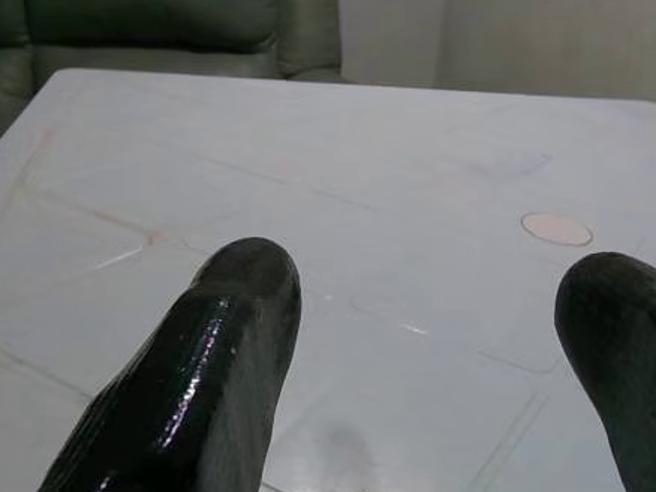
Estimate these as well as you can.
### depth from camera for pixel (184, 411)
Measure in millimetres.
63 mm

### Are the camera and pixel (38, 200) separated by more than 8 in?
yes

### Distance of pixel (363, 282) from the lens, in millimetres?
329 mm

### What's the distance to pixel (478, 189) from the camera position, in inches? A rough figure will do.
18 in

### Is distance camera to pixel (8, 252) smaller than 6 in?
no

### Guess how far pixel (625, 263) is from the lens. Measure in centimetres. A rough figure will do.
9 cm

